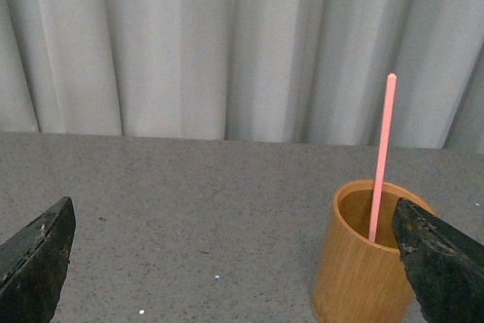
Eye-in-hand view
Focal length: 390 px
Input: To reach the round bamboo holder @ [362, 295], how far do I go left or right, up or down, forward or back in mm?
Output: 127 millimetres right, 209 millimetres down, 123 millimetres forward
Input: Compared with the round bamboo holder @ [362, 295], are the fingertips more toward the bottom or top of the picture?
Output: top
